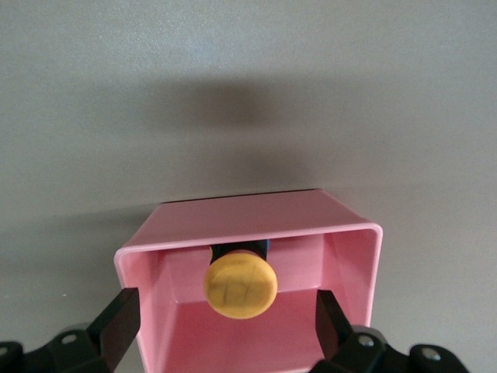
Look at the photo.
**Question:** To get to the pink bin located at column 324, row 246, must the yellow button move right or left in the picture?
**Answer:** Right.

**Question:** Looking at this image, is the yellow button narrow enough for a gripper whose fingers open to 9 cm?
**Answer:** Yes.

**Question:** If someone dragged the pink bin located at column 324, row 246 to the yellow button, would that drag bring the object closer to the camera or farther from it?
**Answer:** Closer.

